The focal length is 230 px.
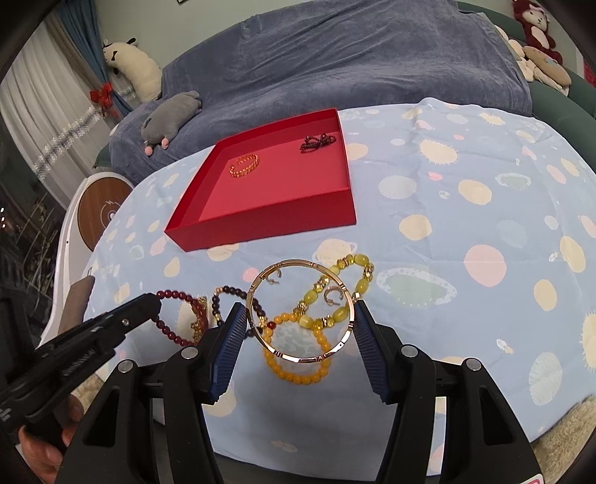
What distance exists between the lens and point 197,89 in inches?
44.94

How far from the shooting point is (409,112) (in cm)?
36.3

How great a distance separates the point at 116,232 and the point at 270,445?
59.8 centimetres

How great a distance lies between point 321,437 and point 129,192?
4.701 feet

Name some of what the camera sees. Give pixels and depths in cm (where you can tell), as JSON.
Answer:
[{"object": "thin rose-gold bangle", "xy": [302, 311]}, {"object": "yellow-green bead bracelet", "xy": [335, 294]}, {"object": "worktop", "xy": [466, 223], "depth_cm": 19.6}, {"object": "orange bead bracelet", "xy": [297, 378]}]

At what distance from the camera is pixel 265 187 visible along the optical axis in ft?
1.099

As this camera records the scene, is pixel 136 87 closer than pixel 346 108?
No

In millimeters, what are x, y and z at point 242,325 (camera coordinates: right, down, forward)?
(-29, 38, 110)

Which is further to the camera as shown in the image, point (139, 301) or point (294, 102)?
point (294, 102)

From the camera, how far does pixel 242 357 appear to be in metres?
0.191

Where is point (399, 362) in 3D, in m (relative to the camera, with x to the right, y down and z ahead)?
(0.036, 0.041, 0.071)

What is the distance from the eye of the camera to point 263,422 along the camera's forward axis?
0.150 m

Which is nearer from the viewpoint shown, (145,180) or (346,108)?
(145,180)

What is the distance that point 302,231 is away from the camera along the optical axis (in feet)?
0.833

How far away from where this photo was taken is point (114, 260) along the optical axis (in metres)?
0.385

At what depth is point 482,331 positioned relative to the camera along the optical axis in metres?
0.136

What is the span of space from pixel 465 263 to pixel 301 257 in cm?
16.4

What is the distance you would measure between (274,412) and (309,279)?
127 millimetres
